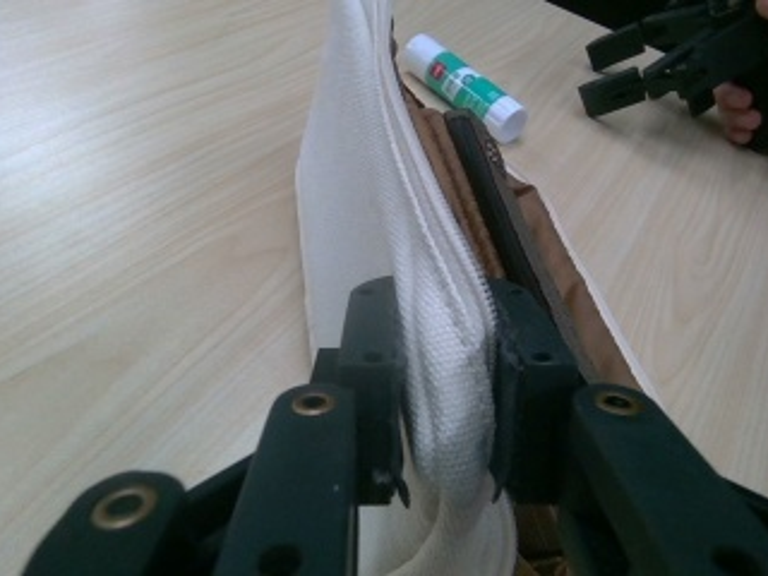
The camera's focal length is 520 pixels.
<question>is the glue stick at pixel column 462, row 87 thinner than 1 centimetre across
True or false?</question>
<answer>False.</answer>
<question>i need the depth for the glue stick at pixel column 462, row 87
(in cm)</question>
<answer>32.6 centimetres.</answer>
